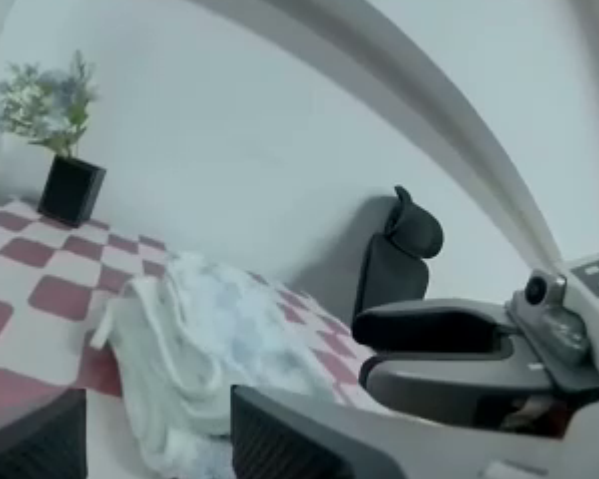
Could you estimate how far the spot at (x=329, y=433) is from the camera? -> ~3.2 in
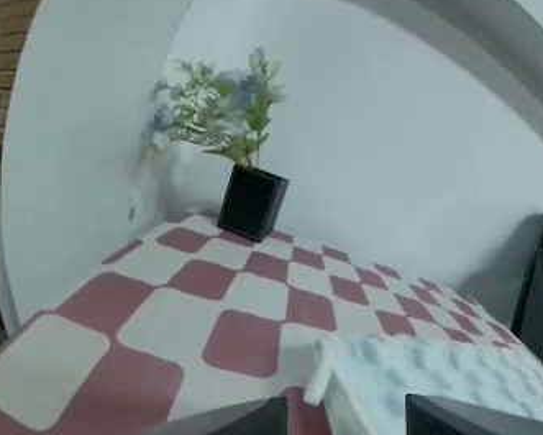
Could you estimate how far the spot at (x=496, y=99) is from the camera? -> ~19.4 in
